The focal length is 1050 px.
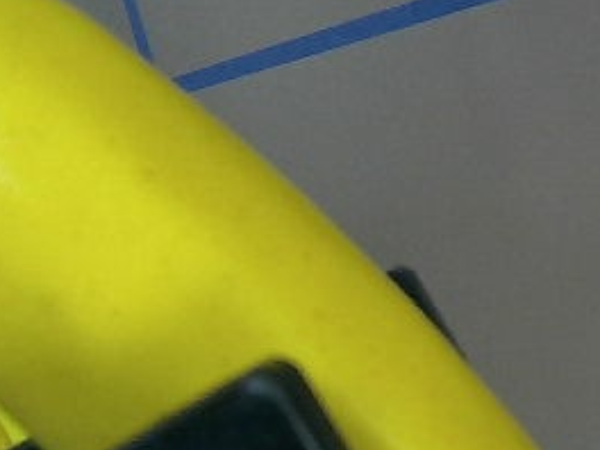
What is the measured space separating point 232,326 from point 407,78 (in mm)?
393

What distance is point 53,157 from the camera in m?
0.106

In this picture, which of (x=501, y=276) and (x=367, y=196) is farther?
(x=367, y=196)

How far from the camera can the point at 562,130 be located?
1.420 ft

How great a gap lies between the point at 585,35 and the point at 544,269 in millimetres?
104

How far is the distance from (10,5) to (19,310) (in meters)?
0.032

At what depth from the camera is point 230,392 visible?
91 mm

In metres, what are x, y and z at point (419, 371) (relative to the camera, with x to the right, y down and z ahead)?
(0.012, 0.015, 0.106)

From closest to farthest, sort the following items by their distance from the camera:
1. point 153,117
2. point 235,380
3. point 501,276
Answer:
point 235,380, point 153,117, point 501,276

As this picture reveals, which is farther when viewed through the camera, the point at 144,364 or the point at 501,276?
the point at 501,276

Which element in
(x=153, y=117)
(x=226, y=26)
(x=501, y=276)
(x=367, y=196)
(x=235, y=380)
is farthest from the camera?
(x=226, y=26)

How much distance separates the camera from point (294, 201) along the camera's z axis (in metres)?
0.117

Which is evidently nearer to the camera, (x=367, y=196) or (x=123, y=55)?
(x=123, y=55)

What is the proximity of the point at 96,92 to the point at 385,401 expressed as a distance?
4.3cm

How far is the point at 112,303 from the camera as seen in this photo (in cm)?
10.4

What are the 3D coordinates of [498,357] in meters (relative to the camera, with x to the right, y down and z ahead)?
(0.094, 0.063, 0.489)

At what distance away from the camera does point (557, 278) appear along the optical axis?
453mm

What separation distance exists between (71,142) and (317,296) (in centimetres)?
2.8

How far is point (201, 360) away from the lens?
103mm

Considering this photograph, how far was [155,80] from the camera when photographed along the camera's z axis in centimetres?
12.0

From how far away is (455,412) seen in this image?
0.105 meters

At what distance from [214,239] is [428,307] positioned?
0.058 meters

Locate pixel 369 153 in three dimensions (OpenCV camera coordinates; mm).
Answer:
(34, -35, 513)
